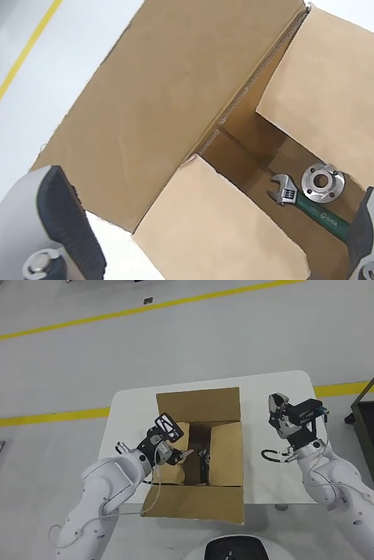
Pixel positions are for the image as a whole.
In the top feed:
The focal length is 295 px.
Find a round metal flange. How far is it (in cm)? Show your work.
Position in the image: (320, 181)
Edge pixels: (303, 174), (341, 193)
Size in the image = √((341 − 303)² + (193 − 174)²) = 42 px
Physical size ≈ 5.4 cm
Depth = focal length × physical size / size in the image = 295 × 5.4 / 42 = 37.9 cm
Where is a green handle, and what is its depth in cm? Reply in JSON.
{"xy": [307, 206], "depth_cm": 39.9}
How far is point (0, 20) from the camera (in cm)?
212.0
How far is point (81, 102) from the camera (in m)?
0.271
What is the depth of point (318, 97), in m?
0.291
